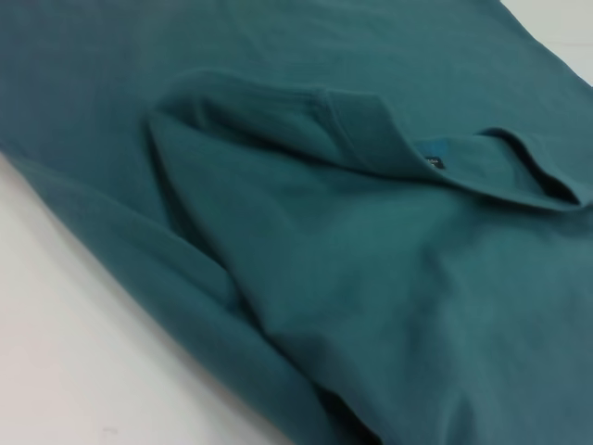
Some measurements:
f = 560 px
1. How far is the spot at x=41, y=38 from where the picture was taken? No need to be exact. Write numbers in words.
Three hundred fourteen millimetres.
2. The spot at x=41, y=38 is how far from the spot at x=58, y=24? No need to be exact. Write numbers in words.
Eighteen millimetres.
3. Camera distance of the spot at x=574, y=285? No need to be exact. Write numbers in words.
Three hundred seventeen millimetres.
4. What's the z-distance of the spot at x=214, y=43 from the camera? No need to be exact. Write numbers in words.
Three hundred seventy-nine millimetres.
